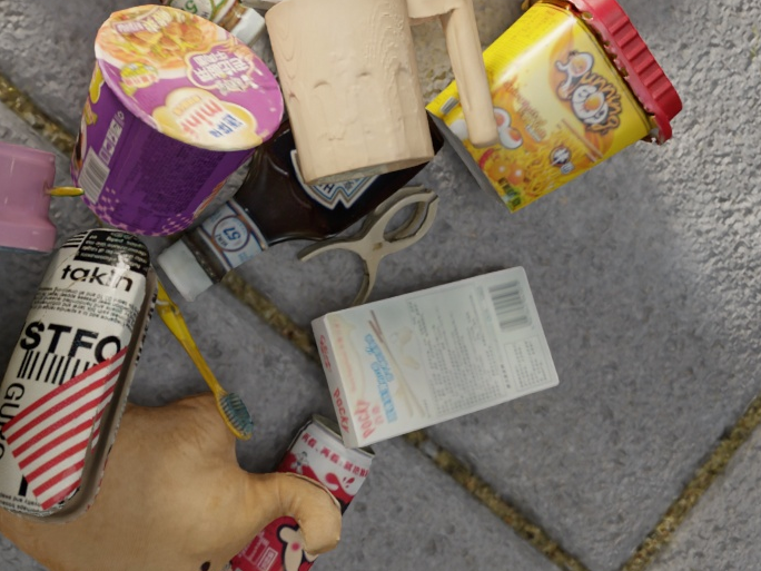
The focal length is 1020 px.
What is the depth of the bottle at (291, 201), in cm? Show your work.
Endpoints: (159, 270), (424, 163)
Real size ≈ 18.3 cm
Size in the image = √((424 - 159)² + (270 - 163)²) = 286 px
Depth = focal length × real size / size in the image = 1020 × 18.3 / 286 = 65.3 cm
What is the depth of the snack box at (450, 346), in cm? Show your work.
Endpoints: (328, 386), (541, 321)
Real size ≈ 14.6 cm
Size in the image = √((541 - 328)² + (386 - 321)²) = 223 px
Depth = focal length × real size / size in the image = 1020 × 14.6 / 223 = 66.8 cm
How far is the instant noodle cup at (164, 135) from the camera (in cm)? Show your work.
Endpoints: (164, 5), (164, 237)
Real size ≈ 13.4 cm
Size in the image = 237 - 5 = 232 px
Depth = focal length × real size / size in the image = 1020 × 13.4 / 232 = 58.9 cm
